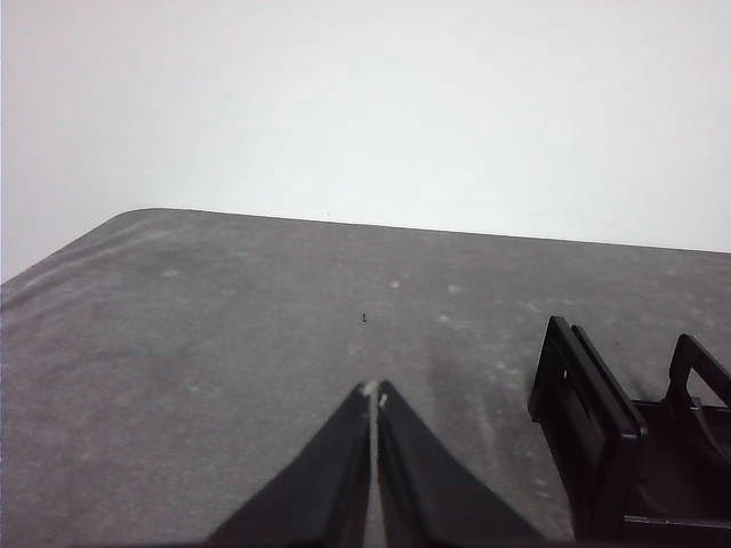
Prompt: Find the depth of the point at 115,230. Give it in m. Digits only.
Response: 0.671

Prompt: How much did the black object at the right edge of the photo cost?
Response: Can't tell from the photo.

Prompt: What depth does the camera see the point at 16,333 at? Give it in m. Digits only.
Response: 0.429

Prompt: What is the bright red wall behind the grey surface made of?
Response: The background behind the grey surface is white, not bright red, and its material isn't clear.

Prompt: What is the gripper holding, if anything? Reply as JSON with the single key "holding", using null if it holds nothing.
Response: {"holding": null}

